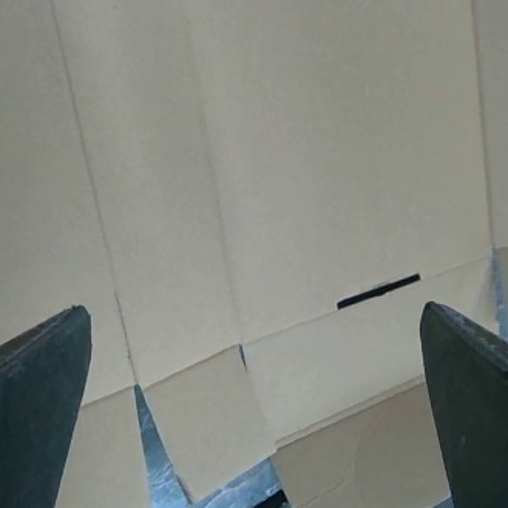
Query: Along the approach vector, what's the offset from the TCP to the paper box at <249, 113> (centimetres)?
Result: 15.3 centimeters
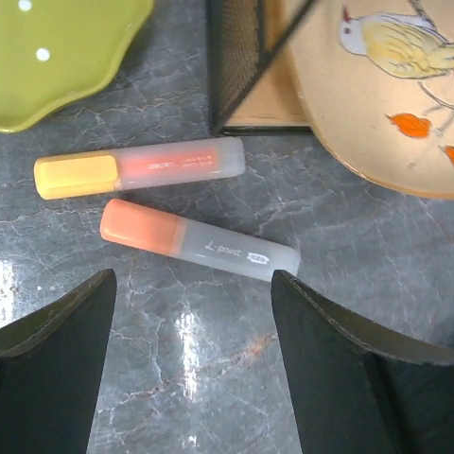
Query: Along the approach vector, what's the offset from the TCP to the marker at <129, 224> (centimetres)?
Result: 5.3 centimeters
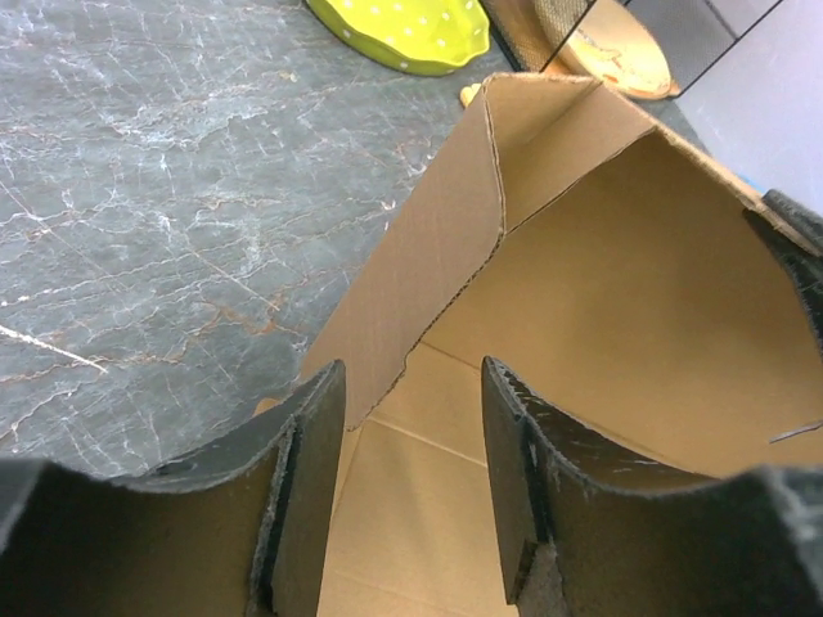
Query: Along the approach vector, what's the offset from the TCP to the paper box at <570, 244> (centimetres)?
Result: 9.2 centimeters
